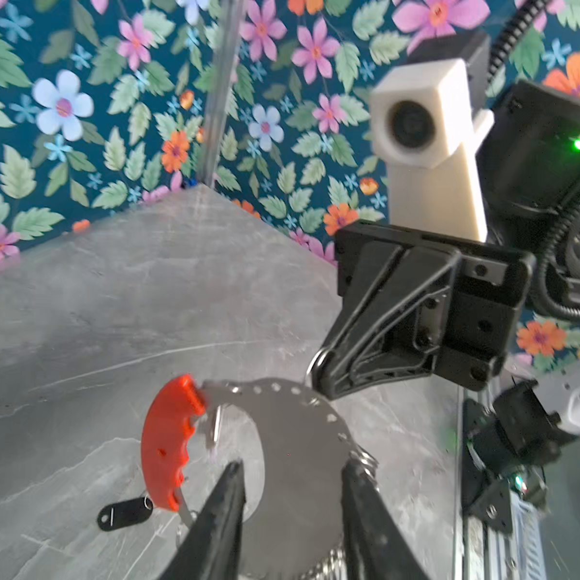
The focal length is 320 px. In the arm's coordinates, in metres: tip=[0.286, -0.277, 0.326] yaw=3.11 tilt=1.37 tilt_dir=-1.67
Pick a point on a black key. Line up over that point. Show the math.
Black key: pixel (124, 513)
Where the gripper would land: below the picture
Error right in the picture ≈ -0.080 m
Error up in the picture ≈ 0.084 m
Picture right, in the arm's axes = (cos(yaw), sin(yaw)) = (cos(3.11), sin(3.11)) = (-1.000, 0.032)
Picture up, in the arm's axes = (-sin(yaw), cos(yaw)) = (-0.032, -1.000)
Move = error right × picture right + error up × picture up = -0.080 × (-1.000, 0.032) + 0.084 × (-0.032, -1.000) = (0.077, -0.087) m
Target = tip + move = (0.286, -0.277) + (0.077, -0.087) = (0.363, -0.364) m
Length of the move = √(0.077² + (-0.087)²) = 0.116 m
Lined up before moving (within 0.02 m)? 0.116 ≥ 0.02, so no
